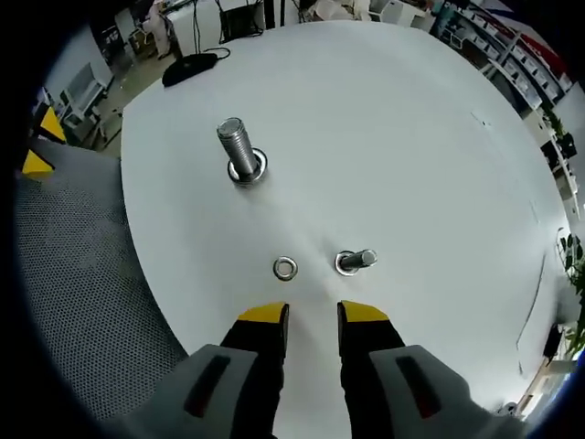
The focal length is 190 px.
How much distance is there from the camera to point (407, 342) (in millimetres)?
133

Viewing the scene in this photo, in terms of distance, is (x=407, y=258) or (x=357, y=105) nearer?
(x=407, y=258)

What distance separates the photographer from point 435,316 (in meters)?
0.140

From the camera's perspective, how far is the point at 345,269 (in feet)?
0.475

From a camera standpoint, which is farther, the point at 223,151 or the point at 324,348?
the point at 223,151

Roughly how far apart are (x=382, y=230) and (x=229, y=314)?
0.150 meters

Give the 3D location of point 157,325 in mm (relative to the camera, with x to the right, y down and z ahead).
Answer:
(-151, 109, 129)

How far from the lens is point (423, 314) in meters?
0.141

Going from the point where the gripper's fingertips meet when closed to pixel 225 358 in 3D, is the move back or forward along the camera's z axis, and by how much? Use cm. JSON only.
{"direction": "back", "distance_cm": 7.8}

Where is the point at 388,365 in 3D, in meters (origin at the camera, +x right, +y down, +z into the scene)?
(0.028, 0.050, 0.047)

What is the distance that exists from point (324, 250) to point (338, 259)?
0.046ft

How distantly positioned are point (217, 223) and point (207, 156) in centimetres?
7.6

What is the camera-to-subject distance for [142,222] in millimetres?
155

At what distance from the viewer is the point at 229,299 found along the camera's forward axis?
141 millimetres

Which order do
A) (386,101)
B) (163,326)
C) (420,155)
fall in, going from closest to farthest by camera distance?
(163,326), (420,155), (386,101)

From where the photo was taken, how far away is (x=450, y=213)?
17.1cm

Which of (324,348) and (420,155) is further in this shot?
(420,155)

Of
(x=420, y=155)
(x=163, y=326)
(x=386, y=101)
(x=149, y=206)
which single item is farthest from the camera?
(x=386, y=101)

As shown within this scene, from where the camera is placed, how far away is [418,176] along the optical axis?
18.1 cm

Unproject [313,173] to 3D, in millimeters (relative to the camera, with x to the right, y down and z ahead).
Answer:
(7, -41, 175)

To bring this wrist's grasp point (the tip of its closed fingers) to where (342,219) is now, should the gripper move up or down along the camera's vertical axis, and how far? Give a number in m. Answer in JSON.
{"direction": "up", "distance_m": 0.054}

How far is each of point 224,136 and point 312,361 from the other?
7.17 inches

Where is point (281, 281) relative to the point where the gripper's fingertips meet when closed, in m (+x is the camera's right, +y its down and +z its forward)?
(-0.031, -0.005, 0.019)

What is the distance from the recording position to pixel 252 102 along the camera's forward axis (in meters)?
0.202

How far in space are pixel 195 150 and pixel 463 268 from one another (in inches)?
12.74

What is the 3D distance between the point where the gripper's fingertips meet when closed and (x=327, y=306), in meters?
0.022

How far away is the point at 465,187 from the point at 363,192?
152 millimetres
